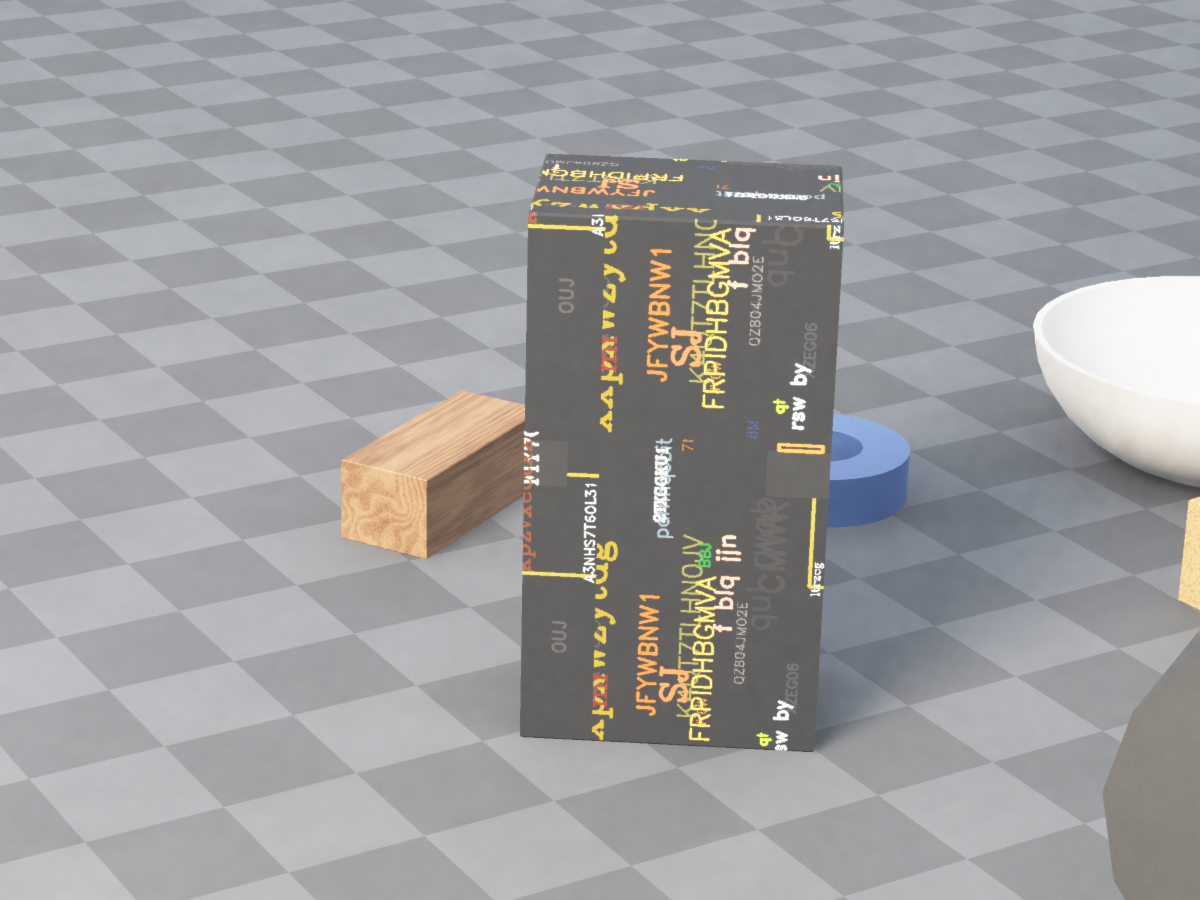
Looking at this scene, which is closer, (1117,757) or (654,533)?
(1117,757)

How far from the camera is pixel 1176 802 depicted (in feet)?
2.199

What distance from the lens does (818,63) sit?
1.726 meters

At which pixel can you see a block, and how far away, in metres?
[435, 475], 1.065 metres

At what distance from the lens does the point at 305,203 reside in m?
1.457

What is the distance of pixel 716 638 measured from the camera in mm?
930

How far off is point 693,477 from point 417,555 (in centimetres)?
19.0

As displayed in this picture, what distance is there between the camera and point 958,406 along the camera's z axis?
122.5cm

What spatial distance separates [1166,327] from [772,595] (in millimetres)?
366

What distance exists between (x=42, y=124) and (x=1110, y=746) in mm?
811

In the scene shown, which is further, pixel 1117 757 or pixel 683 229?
pixel 683 229

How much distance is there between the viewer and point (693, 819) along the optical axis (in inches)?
35.50

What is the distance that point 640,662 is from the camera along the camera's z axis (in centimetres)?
93.5

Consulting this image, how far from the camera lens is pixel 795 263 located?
0.883m

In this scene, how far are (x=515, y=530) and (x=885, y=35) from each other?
2.529 ft

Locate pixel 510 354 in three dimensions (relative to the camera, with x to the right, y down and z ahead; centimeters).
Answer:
(-3.8, -4.0, 126.9)

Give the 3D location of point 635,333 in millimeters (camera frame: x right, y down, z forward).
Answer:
(11, -35, 894)

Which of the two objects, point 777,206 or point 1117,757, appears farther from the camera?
point 777,206
